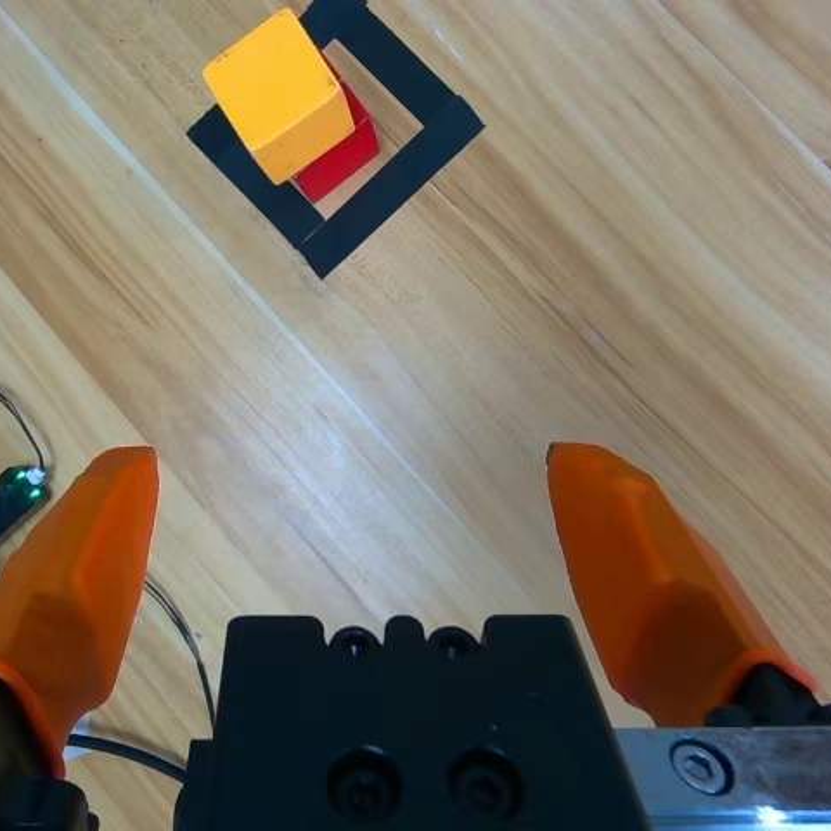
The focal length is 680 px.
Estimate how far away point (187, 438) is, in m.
0.340
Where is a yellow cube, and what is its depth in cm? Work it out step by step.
Pixel: (279, 94)
Edge pixels: (234, 129), (327, 66)
Apparent span = sqrt((327 - 234)^2 + (129 - 66)^2) = 112 px
True span: about 4.0 cm
Depth = focal length * true span / apparent span = 680 * 4.0 / 112 = 24.3 cm
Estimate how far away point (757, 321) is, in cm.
29.1
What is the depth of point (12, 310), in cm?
35.5
